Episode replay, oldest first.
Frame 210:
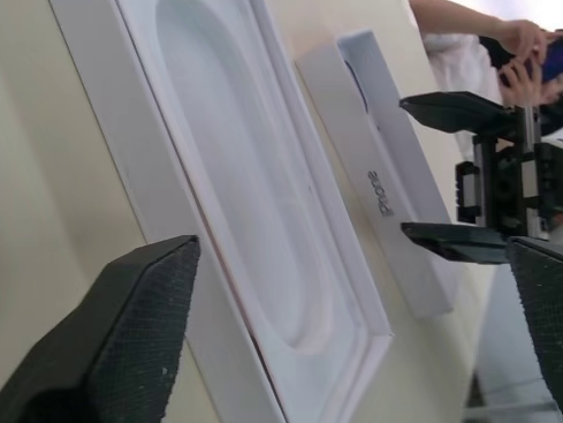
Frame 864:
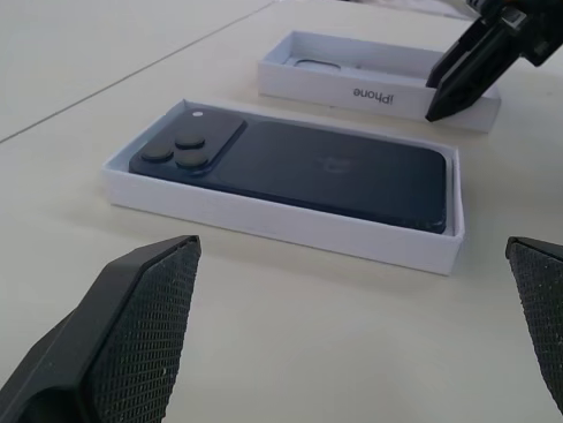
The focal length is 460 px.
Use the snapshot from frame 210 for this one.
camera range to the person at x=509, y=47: 37.6 in
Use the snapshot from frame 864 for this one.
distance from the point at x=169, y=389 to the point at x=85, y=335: 1.0 in
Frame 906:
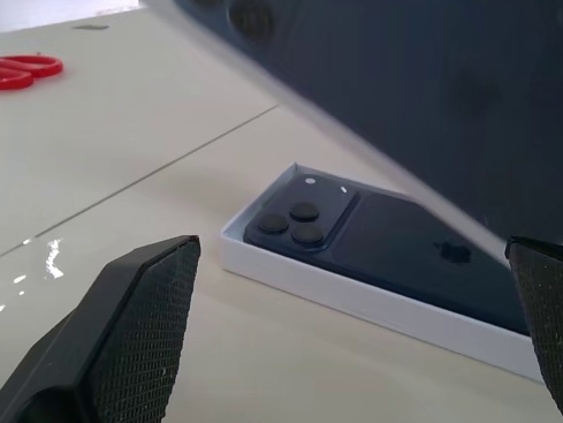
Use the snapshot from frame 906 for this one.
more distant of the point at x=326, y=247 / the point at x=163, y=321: The point at x=326, y=247
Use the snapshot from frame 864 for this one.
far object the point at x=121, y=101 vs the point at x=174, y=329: The point at x=121, y=101
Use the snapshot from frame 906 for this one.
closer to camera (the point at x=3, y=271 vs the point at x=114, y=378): The point at x=114, y=378
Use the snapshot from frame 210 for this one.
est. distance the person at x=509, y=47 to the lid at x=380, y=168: 34.3 in
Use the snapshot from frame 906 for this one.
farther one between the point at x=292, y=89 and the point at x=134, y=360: The point at x=292, y=89
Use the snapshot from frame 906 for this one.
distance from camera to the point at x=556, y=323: 3.1 in
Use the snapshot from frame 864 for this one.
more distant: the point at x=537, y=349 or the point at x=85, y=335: The point at x=537, y=349
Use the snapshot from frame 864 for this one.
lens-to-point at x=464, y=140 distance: 12.8 in
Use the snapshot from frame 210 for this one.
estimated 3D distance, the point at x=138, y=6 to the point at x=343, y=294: 5.8 in
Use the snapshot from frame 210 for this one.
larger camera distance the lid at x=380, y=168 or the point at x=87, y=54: The lid at x=380, y=168
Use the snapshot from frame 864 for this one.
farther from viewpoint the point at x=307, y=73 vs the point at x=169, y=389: The point at x=307, y=73
